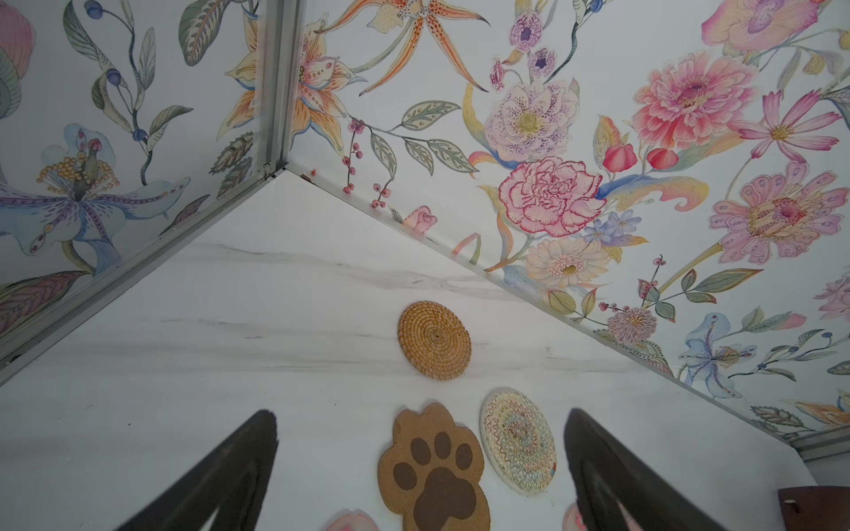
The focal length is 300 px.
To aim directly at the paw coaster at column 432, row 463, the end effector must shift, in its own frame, down.
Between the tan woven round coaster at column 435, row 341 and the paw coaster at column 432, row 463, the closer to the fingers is the paw coaster.
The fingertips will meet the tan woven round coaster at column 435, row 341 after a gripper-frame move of 0.024 m to the right, 0.182 m down and 0.246 m forward.
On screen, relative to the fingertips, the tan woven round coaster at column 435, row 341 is higher.
